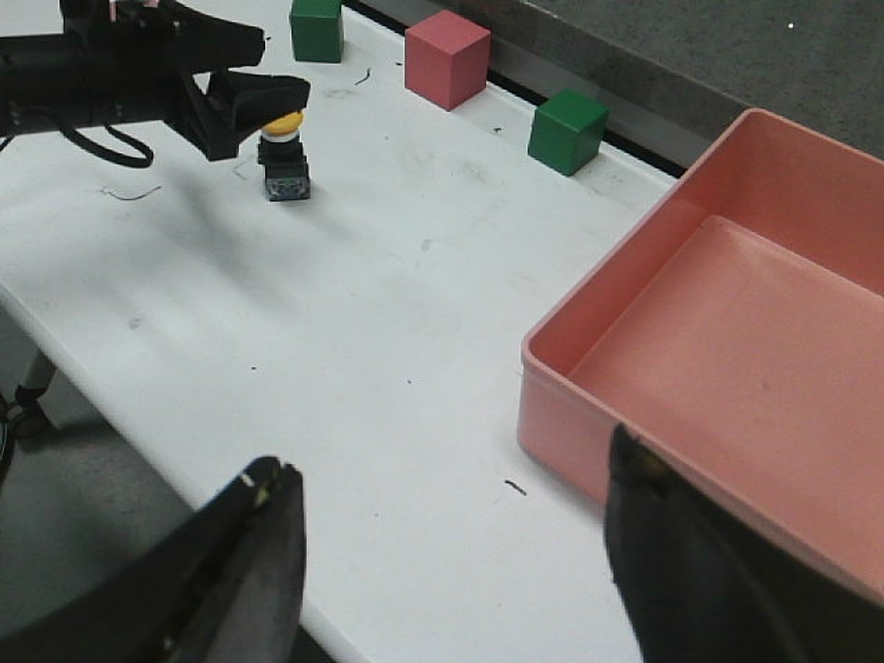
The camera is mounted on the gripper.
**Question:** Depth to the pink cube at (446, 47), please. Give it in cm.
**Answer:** 63.1

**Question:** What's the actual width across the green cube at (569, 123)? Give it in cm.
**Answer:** 6.6

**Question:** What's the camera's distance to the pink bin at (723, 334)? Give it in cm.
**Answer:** 50.4

